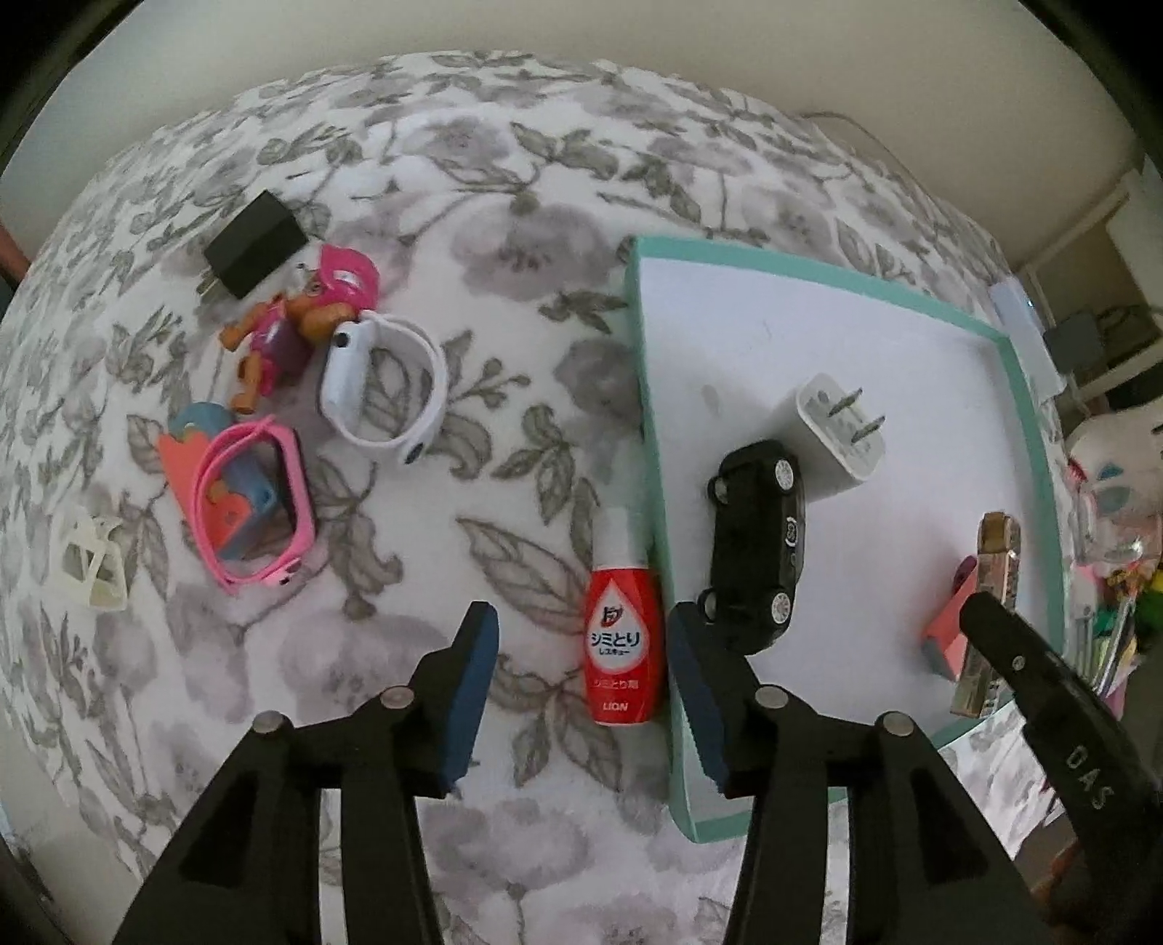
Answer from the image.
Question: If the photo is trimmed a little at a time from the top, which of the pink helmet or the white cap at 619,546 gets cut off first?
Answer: the pink helmet

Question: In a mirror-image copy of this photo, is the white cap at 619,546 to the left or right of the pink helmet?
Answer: left

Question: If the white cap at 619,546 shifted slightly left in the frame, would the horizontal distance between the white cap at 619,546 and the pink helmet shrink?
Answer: yes

